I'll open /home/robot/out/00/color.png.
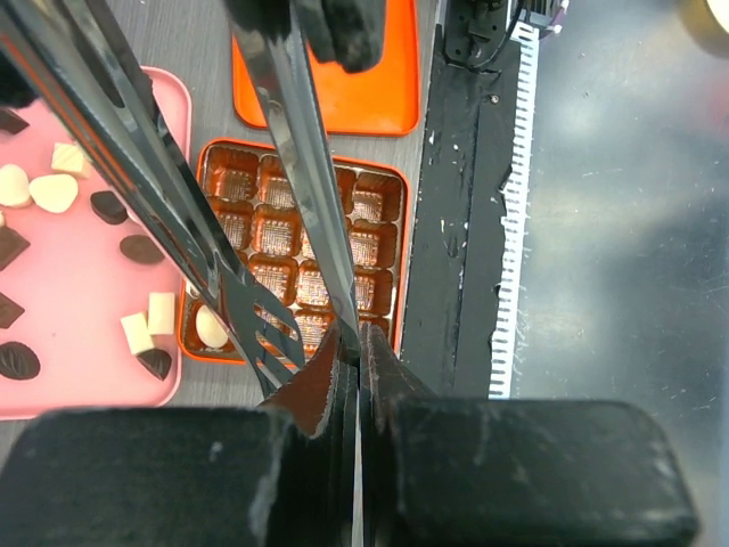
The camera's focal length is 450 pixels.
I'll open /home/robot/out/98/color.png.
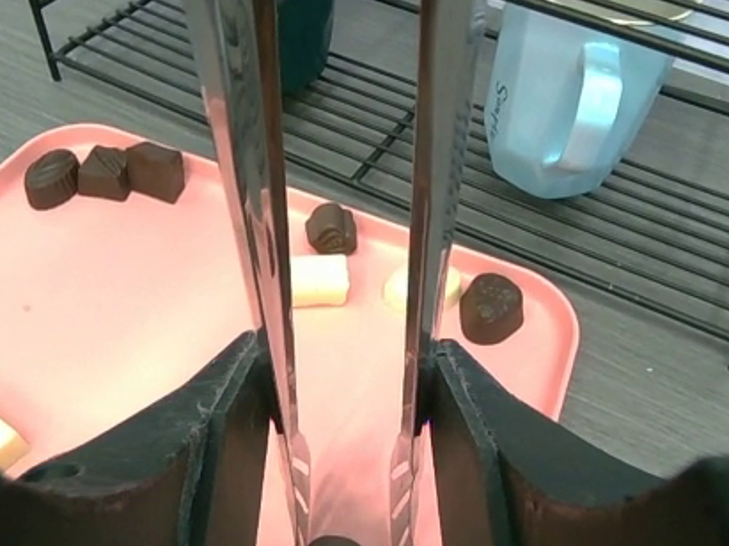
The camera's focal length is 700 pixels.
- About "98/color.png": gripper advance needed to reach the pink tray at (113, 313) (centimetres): 10.9
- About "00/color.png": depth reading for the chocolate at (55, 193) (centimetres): 36.6
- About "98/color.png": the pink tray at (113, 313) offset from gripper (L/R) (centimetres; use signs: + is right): -11.3
